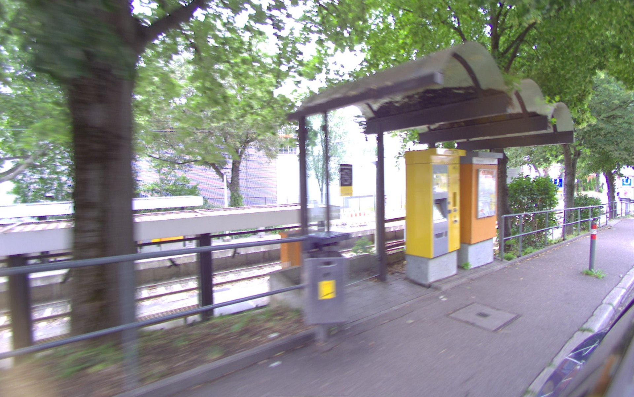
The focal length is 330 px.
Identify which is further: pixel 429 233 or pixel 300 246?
pixel 300 246

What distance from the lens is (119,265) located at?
47.7 ft

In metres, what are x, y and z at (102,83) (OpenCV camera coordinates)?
(-1.78, -0.90, 2.77)

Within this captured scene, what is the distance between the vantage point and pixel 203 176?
36544mm

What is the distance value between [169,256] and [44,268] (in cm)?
506

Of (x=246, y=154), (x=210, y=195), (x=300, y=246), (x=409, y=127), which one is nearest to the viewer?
(x=409, y=127)

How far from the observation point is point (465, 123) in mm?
5325

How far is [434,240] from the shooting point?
482 centimetres

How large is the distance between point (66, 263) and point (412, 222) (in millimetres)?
16663

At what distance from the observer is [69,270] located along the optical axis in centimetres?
1387

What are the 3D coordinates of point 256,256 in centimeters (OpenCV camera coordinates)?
(-323, 342, 1877)

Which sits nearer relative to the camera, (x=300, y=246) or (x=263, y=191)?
(x=300, y=246)

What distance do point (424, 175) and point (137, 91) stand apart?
150 inches

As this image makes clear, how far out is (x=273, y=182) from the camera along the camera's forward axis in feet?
122

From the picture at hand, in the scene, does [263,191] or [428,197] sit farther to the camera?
[263,191]

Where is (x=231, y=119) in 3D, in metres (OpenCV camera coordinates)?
(-2.10, -1.86, 8.50)

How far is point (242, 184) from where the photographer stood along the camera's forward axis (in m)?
36.9

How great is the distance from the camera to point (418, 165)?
16.2 feet

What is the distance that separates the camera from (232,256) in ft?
59.1

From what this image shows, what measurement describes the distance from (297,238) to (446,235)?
536 centimetres

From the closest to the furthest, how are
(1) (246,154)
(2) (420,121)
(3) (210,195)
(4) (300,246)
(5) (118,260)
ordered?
(2) (420,121) → (4) (300,246) → (5) (118,260) → (1) (246,154) → (3) (210,195)

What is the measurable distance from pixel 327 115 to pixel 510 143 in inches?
176

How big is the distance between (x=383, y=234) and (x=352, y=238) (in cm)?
1791
